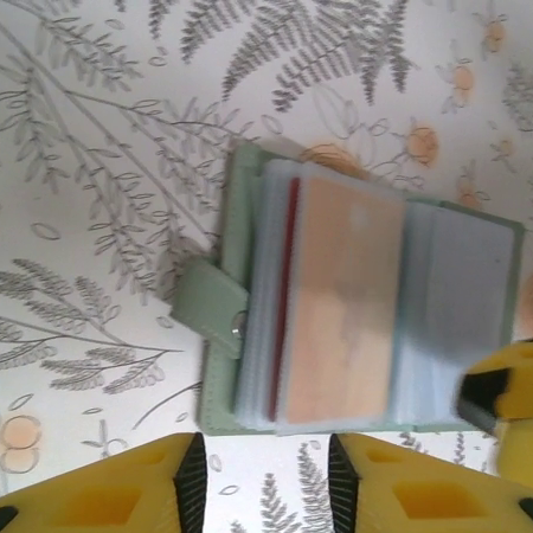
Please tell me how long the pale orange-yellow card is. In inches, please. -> roughly 3.4 in
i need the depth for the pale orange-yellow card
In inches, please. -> roughly 6.7 in
